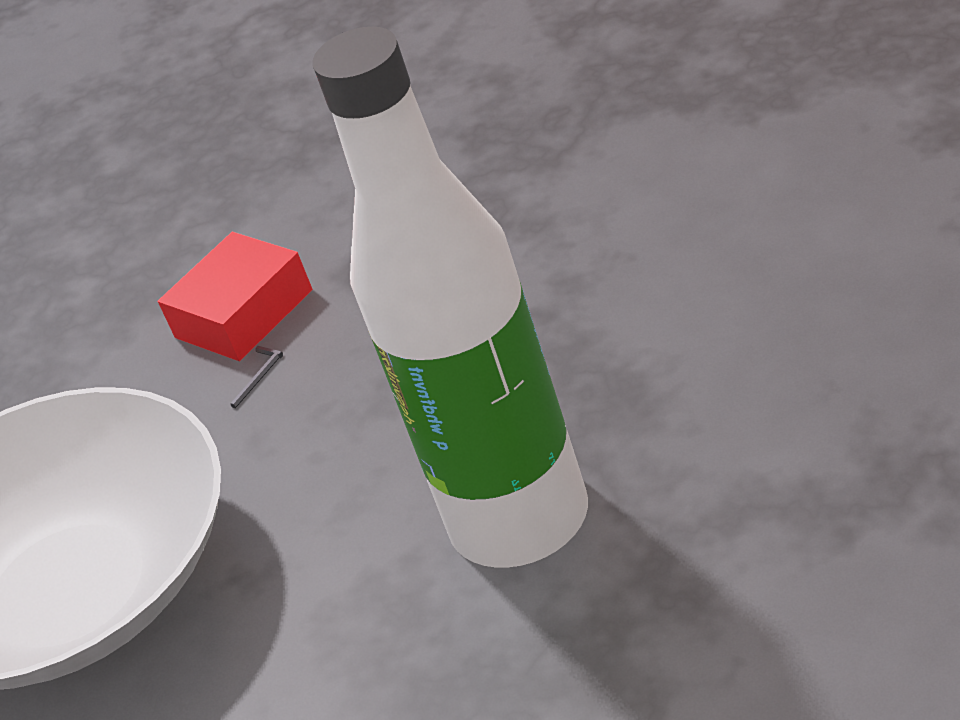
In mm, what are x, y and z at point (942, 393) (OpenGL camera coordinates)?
(188, -14, -831)

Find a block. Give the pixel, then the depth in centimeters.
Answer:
[235,295], 96.3 centimeters

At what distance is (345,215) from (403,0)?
0.648ft

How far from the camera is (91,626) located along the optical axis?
0.85m

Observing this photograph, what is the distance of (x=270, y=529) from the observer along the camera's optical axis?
0.87m

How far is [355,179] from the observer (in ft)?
2.36

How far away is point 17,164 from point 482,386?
485 millimetres

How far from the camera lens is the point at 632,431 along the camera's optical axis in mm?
861

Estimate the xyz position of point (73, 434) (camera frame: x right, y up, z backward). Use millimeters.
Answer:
(-182, -33, -914)

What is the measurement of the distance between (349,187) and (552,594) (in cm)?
31.9

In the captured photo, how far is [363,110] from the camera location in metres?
0.69

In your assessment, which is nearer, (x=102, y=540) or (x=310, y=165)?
(x=102, y=540)

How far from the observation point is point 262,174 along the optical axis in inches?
42.43

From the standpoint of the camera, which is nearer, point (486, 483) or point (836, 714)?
point (836, 714)

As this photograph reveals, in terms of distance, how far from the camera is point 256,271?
973 millimetres

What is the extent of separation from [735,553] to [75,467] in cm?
30.6

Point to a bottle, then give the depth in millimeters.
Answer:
(449, 320), 736 millimeters

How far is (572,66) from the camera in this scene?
107.8 cm

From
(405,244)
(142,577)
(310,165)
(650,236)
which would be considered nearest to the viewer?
(405,244)
